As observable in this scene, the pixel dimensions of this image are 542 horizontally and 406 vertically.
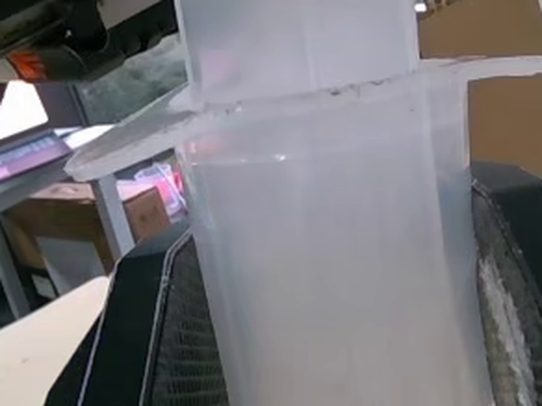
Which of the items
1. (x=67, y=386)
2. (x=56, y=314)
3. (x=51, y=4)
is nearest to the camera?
(x=67, y=386)

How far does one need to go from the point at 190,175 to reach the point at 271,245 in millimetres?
13

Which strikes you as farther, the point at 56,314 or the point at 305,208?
the point at 56,314

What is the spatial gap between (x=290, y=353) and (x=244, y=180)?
21mm

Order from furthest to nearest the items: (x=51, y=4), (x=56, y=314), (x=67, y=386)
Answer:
(x=56, y=314)
(x=51, y=4)
(x=67, y=386)

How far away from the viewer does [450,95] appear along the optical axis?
0.079m

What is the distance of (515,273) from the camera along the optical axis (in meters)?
0.072

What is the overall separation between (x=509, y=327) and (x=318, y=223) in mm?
22

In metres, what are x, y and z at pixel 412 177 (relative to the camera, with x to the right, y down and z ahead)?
(0.015, -0.003, 0.079)

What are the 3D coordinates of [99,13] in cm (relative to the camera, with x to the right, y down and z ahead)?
(-2.8, -3.1, 11.8)

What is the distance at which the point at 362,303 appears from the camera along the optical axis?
8.1cm

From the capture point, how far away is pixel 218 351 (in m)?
0.090

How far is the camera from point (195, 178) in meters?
0.083

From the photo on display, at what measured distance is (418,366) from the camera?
84 mm

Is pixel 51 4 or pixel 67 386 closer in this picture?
pixel 67 386

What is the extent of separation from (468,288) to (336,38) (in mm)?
33

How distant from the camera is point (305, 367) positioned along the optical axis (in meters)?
0.084

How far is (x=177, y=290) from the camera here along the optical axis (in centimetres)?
8.2

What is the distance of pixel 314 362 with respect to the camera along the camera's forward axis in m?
0.083

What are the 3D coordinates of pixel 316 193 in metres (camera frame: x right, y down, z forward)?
(0.005, -0.001, 0.078)

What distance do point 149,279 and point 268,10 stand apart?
0.032 metres

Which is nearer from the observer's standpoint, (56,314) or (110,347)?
(110,347)
